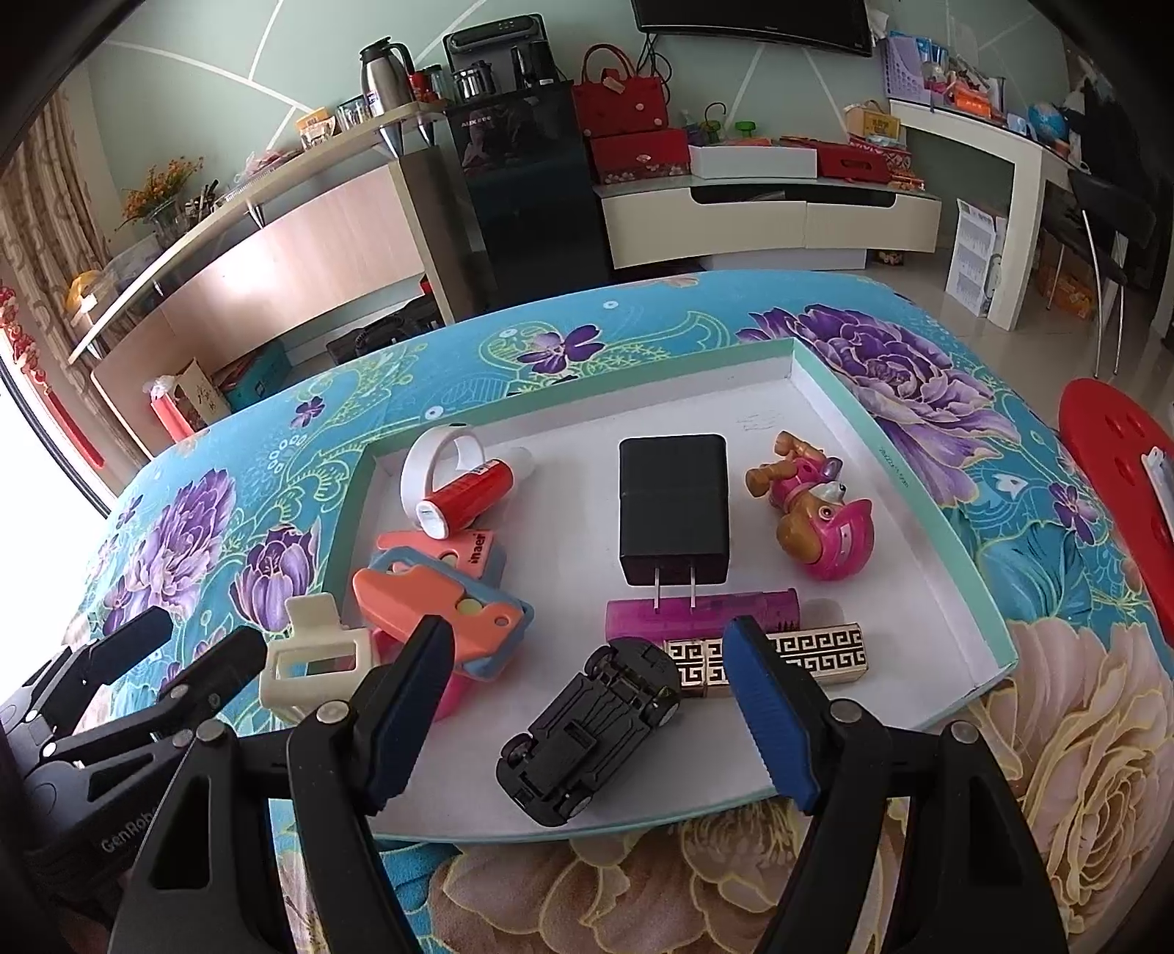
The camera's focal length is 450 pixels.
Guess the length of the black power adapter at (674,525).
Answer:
5.6 centimeters.
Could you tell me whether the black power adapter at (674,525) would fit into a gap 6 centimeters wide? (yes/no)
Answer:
yes
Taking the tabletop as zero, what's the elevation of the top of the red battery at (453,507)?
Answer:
It reaches 3.8 centimeters.
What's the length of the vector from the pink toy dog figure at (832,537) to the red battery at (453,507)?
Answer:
They're about 16.4 centimeters apart.
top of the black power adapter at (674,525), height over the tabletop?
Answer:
Its top is 5.7 centimeters up.
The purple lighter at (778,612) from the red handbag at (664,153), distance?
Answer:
Approximately 143.1 centimeters.
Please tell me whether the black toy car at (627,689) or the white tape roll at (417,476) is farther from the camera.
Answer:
My answer is the white tape roll.
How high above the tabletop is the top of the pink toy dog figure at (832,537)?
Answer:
It reaches 3.8 centimeters.
